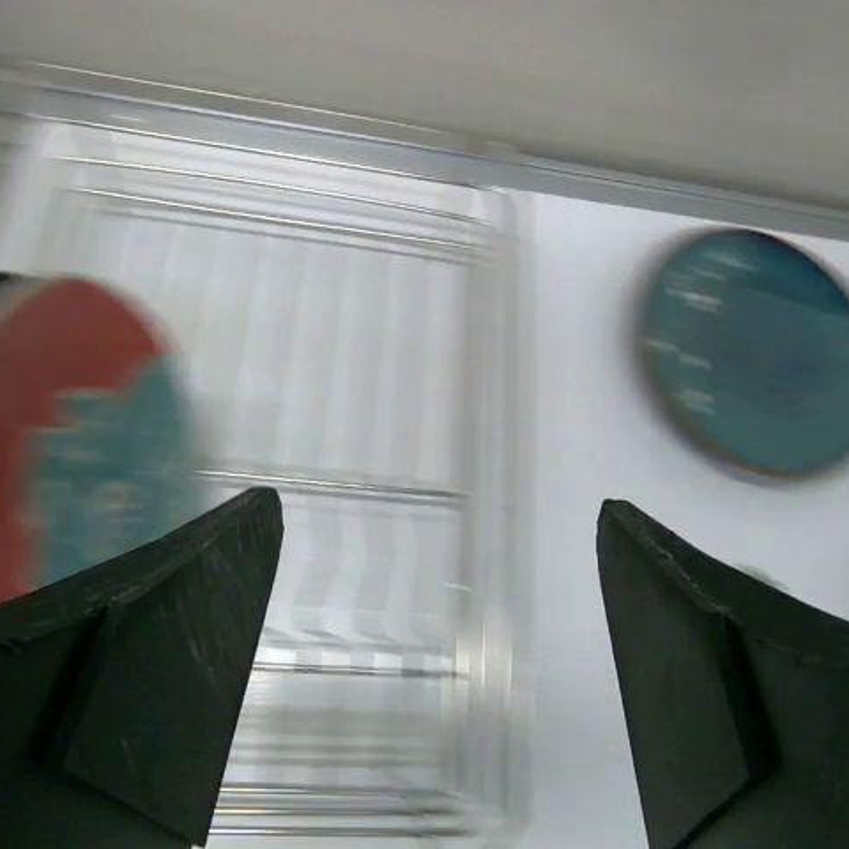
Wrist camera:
### Before the grasp: does the dark teal plate at x=759, y=361 fit within a 130 mm grip aperture? Answer in JSON.
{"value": false}

### Looking at this photo, what's the depth of the dark teal plate at x=759, y=361 in millimeters? Answer in JSON.
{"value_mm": 537}

### What's the z-distance of the rack at x=324, y=266 from the camera in millimeters? Answer in JSON.
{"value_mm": 504}

